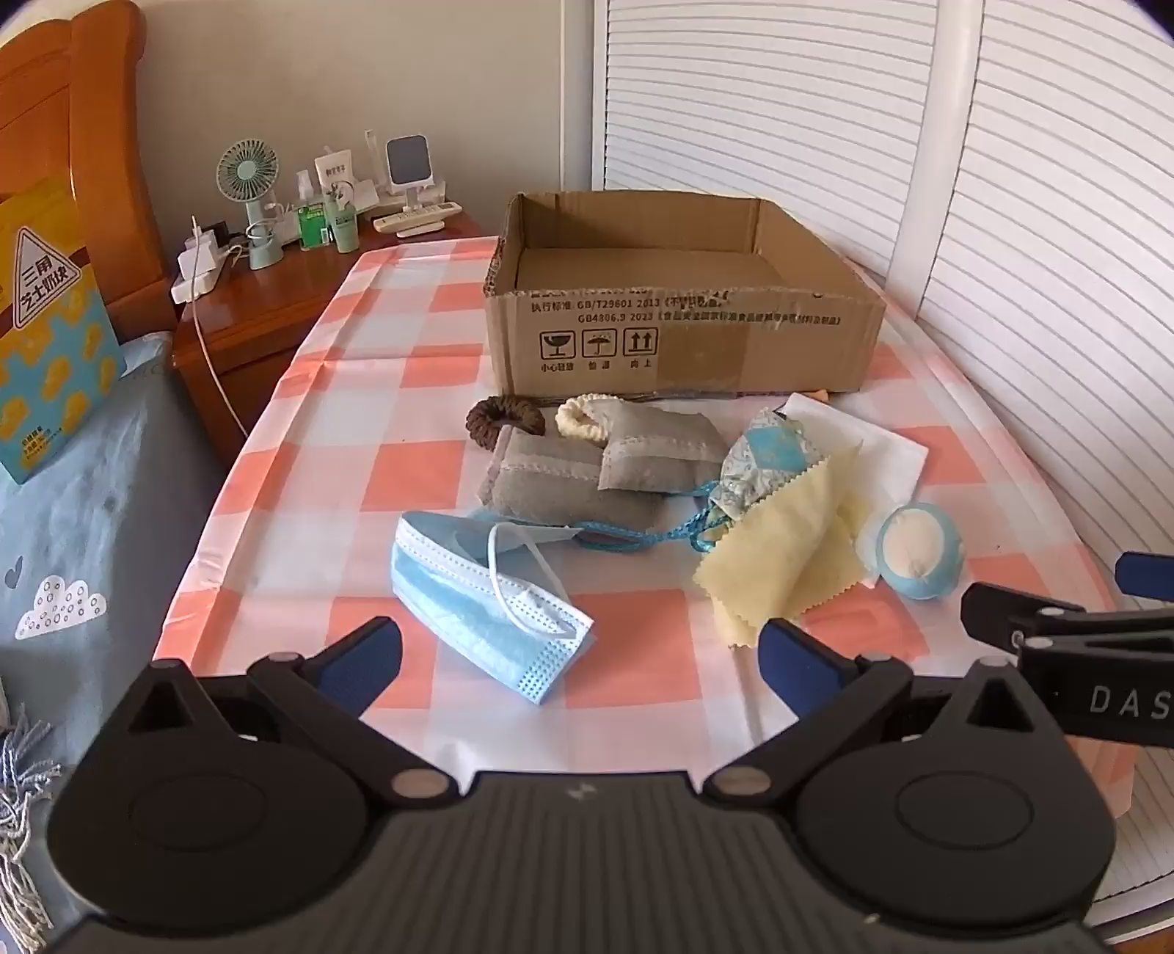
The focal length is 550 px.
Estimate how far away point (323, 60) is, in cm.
65.6
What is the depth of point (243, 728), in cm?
7.9
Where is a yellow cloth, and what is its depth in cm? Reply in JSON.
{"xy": [778, 558], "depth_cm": 22.2}
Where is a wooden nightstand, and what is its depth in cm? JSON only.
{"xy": [250, 294], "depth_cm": 62.8}
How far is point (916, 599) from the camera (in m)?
0.231
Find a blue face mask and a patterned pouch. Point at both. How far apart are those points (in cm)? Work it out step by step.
Blue face mask: pixel (489, 599), depth ≈ 20.5 cm
Patterned pouch: pixel (764, 459), depth ≈ 25.4 cm
Gap in the image plane ≈ 13.6 cm
Depth gap = 25.4 - 20.5 = 4.9 cm
Straight-line distance = √(gap in the image plane² + depth gap²) = √(13.6² + 4.9²) = 14.5 cm
